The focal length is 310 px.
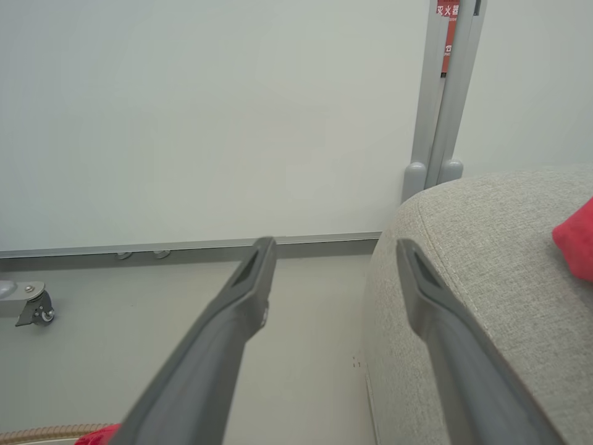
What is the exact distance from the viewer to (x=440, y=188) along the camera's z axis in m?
0.291

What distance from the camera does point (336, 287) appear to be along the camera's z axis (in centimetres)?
61.7

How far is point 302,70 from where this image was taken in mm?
465

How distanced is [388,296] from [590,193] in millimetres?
177

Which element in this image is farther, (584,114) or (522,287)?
(584,114)

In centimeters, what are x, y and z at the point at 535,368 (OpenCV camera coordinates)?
(11.7, 7.2, 13.6)

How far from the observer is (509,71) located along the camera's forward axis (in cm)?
44.4

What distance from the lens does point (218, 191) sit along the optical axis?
23.29 inches

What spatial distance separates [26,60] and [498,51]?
2.348 ft

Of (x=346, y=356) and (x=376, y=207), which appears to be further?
(x=376, y=207)

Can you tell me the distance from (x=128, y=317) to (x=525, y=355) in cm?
65.7

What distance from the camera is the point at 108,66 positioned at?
1.554ft

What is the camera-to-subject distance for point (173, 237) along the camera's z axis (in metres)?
0.658

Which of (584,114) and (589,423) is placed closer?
(589,423)

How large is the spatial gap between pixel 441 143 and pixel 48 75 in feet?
2.123

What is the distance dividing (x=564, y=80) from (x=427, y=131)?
231 mm

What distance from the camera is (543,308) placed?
0.500 ft

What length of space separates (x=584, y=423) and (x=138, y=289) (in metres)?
0.725

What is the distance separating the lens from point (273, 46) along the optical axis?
448mm

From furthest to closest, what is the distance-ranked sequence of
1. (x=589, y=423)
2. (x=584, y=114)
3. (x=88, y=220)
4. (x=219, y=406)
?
(x=88, y=220), (x=584, y=114), (x=589, y=423), (x=219, y=406)

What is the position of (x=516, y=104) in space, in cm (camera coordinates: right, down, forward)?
(36.8, -19.9, 47.0)

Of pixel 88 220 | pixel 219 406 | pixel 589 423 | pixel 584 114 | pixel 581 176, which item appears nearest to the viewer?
pixel 219 406

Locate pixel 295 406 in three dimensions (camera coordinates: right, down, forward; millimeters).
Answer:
(-1, 269, 443)
